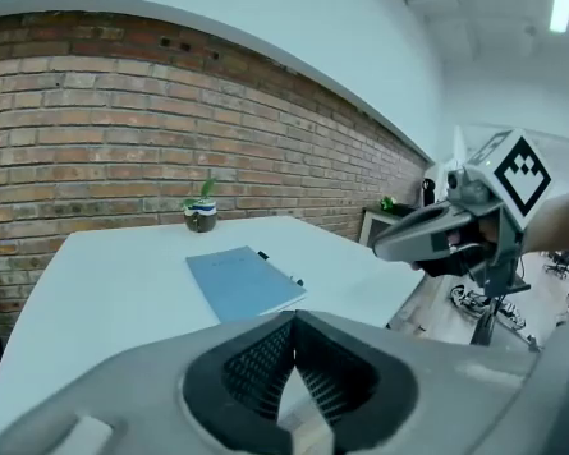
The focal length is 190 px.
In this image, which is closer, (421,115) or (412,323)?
(412,323)

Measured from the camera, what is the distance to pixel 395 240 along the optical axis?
0.583 feet

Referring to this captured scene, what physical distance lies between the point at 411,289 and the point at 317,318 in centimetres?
39.1

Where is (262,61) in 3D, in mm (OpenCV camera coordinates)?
(-104, -721, 678)

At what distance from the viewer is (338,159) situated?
45.33 inches

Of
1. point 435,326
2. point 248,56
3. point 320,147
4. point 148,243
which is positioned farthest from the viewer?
point 435,326

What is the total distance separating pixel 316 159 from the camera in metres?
1.043

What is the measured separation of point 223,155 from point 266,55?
0.464 metres

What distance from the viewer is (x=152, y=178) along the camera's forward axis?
1.972 ft

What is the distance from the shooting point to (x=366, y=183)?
1.441 m

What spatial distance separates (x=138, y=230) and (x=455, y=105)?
145.12 inches

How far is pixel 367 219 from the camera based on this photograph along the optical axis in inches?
59.39

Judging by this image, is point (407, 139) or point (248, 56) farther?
point (407, 139)

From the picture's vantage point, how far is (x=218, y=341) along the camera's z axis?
0.240 ft

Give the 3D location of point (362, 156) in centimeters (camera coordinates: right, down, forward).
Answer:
(57.5, -52.4, 130.5)

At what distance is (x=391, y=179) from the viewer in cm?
172.8

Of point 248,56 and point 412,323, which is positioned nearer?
point 248,56

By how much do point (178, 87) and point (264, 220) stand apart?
0.595 meters

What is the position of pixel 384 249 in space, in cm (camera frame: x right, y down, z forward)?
(10.4, 2.4, 18.7)

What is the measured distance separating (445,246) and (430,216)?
54 mm

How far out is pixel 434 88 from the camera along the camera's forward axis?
1.658 meters

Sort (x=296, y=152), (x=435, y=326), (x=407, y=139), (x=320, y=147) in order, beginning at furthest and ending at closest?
(x=407, y=139)
(x=435, y=326)
(x=320, y=147)
(x=296, y=152)

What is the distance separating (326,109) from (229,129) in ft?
1.978
